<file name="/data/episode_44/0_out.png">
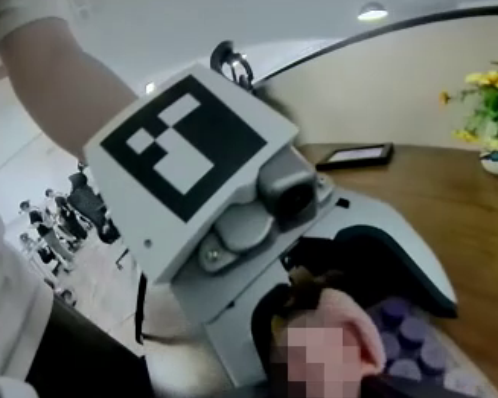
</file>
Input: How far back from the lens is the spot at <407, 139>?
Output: 455 mm.
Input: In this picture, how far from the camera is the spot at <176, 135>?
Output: 105 mm.
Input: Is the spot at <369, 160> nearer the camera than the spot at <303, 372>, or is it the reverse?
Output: The spot at <303, 372>.
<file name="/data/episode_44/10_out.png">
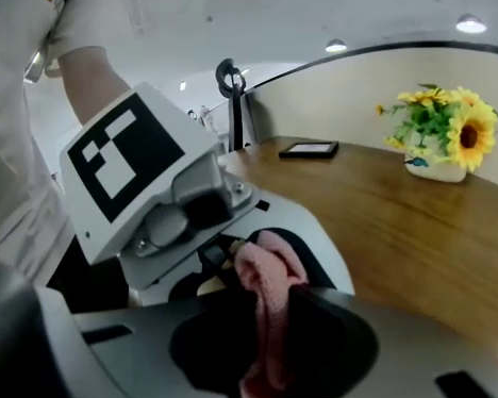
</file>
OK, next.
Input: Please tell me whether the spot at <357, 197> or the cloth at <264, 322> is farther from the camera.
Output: The spot at <357, 197>.
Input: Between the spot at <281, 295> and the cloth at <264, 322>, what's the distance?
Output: 19 mm.
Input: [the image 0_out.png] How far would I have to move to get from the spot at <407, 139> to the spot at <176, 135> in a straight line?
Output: 533 mm.
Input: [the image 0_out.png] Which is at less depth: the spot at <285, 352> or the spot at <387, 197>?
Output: The spot at <285, 352>.
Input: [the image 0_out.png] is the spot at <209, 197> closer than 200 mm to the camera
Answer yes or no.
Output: Yes.
